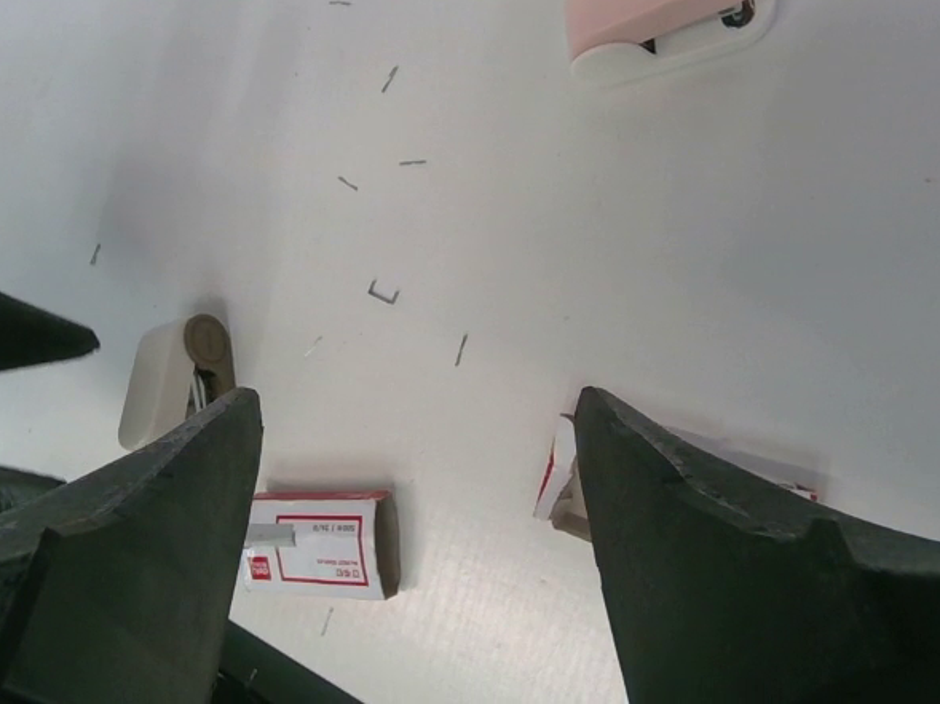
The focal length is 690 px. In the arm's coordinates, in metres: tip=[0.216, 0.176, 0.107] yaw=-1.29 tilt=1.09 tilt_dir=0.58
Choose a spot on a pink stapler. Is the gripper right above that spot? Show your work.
Pink stapler: at (671, 8)
Going straight down, the gripper lands at: (565, 402)
Offset right in the image ≈ 0.045 m
Offset up in the image ≈ 0.118 m
Image right, in the arm's axes = (cos(yaw), sin(yaw)) = (cos(-1.29), sin(-1.29)) = (0.277, -0.961)
Image up, in the arm's axes = (-sin(yaw), cos(yaw)) = (0.961, 0.277)
Move = offset right × image right + offset up × image up = 0.045 × (0.277, -0.961) + 0.118 × (0.961, 0.277) = (0.126, -0.011) m
Target = tip + move = (0.216, 0.176) + (0.126, -0.011) = (0.342, 0.165) m
Distance to move = √(0.126² + (-0.011)²) = 0.126 m
Lined up (within 0.02 m)? 0.126 ≥ 0.02, so no
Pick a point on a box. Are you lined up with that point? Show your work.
Box: at (342, 559)
Going straight down, the gripper lands at: (565, 402)
Offset right in the image ≈ -0.083 m
Offset up in the image ≈ -0.059 m
Image right, in the arm's axes = (cos(yaw), sin(yaw)) = (cos(-1.29), sin(-1.29)) = (0.277, -0.961)
Image up, in the arm's axes = (-sin(yaw), cos(yaw)) = (0.961, 0.277)
Move = offset right × image right + offset up × image up = -0.083 × (0.277, -0.961) + (-0.059) × (0.961, 0.277) = (-0.080, 0.063) m
Target = tip + move = (0.216, 0.176) + (-0.080, 0.063) = (0.136, 0.239) m
Distance to move = √((-0.080)² + 0.063²) = 0.102 m
Lined up (within 0.02 m)? 0.102 ≥ 0.02, so no
